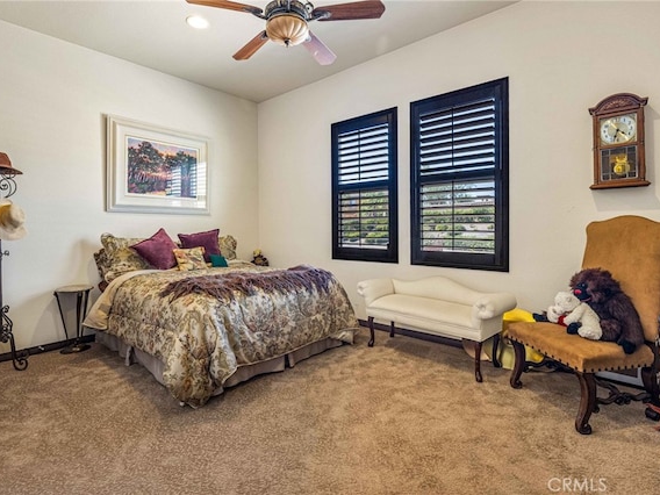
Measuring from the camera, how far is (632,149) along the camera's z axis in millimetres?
2466

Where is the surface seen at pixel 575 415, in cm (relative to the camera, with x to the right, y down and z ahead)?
(146, 100, 213)

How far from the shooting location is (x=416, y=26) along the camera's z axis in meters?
3.31

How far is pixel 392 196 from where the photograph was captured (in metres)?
3.80

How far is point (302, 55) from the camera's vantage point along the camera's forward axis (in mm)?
3754

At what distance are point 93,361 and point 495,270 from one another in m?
3.63

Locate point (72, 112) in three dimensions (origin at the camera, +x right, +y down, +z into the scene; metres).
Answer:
(-2.60, -1.37, 3.45)

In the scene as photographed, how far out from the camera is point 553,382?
8.45 feet

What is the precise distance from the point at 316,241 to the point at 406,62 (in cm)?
228

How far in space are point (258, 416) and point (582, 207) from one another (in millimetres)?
2786

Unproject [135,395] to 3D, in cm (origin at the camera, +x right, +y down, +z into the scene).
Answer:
(-133, 101, 235)

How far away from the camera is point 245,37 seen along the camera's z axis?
3.39 m

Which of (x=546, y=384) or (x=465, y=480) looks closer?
(x=465, y=480)

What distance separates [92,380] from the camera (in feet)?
8.52

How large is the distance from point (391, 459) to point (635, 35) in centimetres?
320

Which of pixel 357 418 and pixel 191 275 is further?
pixel 191 275

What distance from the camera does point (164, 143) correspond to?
4.12 meters

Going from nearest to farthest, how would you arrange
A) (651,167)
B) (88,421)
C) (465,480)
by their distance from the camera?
1. (465,480)
2. (88,421)
3. (651,167)

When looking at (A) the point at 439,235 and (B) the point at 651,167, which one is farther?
(A) the point at 439,235

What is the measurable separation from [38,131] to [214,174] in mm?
1891

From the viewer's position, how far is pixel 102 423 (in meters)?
2.00

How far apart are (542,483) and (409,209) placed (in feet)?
8.40

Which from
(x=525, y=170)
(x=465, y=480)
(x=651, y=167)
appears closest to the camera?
(x=465, y=480)
